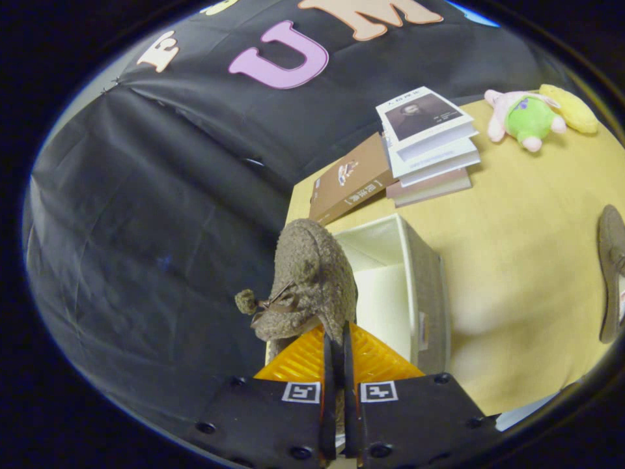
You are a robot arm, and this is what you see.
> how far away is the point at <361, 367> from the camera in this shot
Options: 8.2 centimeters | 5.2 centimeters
8.2 centimeters
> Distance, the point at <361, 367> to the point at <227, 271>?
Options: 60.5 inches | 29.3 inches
29.3 inches
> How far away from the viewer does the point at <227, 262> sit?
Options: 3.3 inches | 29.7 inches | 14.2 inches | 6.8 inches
29.7 inches
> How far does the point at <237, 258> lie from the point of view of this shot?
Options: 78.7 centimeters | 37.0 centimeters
78.7 centimeters
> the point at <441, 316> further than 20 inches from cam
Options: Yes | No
No
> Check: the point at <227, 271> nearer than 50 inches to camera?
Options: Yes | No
Yes
